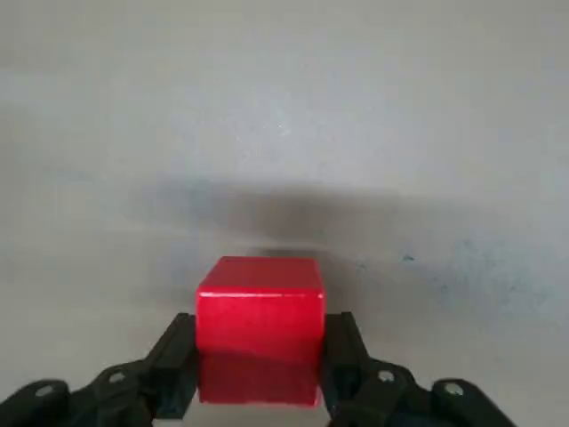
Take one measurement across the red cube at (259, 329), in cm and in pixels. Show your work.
Actual span ≈ 4.4 cm
Edges: (197, 328), (324, 332)
Span in the image = √((324 − 197)² + (332 − 328)²) = 127 px
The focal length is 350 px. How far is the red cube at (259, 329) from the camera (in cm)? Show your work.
Distance = focal length × actual span ÷ span in the image = 350 × 4.4 ÷ 127 = 12.1 cm
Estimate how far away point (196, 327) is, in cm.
11.9
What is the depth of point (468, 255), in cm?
22.7
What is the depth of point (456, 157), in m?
0.219
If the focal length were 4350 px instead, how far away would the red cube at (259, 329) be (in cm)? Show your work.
Distance = focal length × actual span ÷ span in the image = 4350 × 4.4 ÷ 127 = 150.7 cm
